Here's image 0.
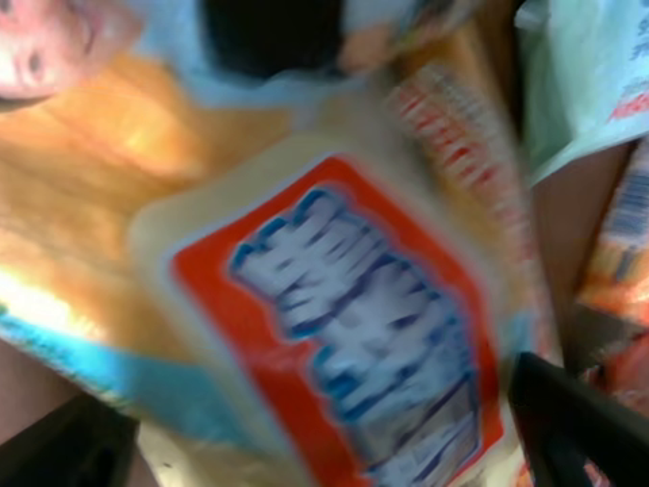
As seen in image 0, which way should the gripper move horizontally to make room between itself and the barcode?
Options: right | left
left
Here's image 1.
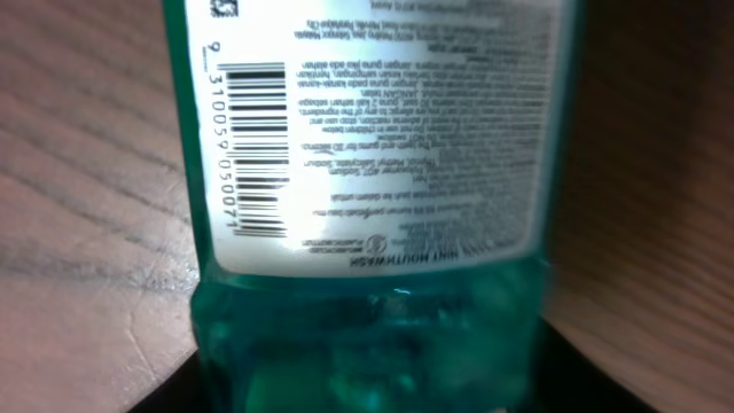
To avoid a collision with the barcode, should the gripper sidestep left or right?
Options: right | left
right
